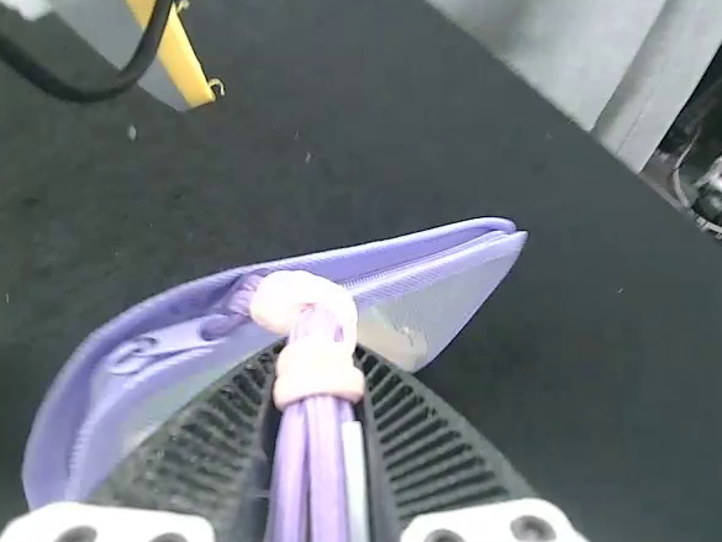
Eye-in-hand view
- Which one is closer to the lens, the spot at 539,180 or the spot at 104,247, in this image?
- the spot at 104,247
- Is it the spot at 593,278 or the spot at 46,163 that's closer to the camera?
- the spot at 46,163
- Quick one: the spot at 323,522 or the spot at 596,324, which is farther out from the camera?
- the spot at 596,324
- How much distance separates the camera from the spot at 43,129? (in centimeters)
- 34.7cm
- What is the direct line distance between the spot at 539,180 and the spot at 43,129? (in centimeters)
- 34.4cm
